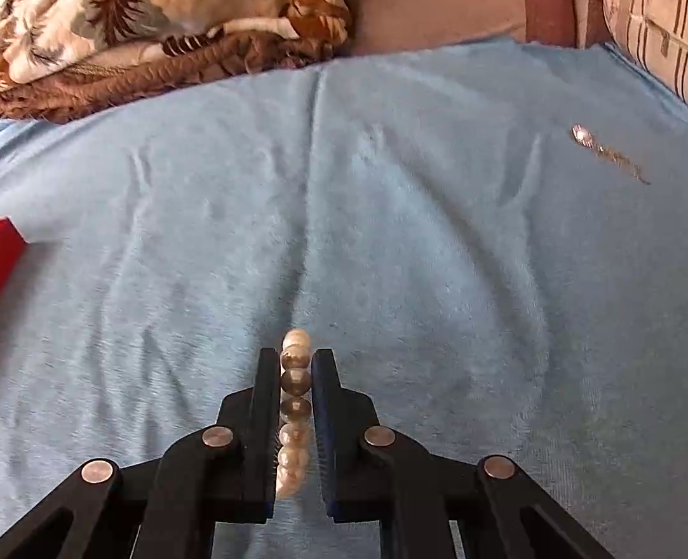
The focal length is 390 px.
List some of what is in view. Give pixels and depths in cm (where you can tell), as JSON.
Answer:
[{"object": "pendant", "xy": [608, 153], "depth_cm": 26.3}, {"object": "pearl bracelet", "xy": [295, 410]}]

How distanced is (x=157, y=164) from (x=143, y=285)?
0.487 feet

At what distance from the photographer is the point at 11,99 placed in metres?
0.461

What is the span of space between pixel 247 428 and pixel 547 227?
0.219 m

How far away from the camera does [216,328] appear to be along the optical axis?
208mm

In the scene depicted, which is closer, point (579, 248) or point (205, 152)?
point (579, 248)

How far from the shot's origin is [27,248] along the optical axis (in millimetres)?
270

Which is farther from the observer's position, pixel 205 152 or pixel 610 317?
pixel 205 152

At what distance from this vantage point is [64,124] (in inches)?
17.13

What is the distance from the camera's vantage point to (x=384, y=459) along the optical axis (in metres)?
0.076

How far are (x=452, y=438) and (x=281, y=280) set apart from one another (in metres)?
0.129

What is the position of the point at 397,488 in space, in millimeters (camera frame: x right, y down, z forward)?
(12, 40, 68)

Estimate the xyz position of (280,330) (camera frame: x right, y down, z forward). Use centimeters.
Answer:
(-3.3, 2.7, 20.4)

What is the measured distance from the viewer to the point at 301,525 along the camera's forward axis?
14.0 cm

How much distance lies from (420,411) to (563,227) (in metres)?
0.152

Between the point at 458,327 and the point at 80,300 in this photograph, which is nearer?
the point at 458,327

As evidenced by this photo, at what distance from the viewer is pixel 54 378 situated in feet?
0.621

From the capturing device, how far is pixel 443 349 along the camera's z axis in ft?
0.613
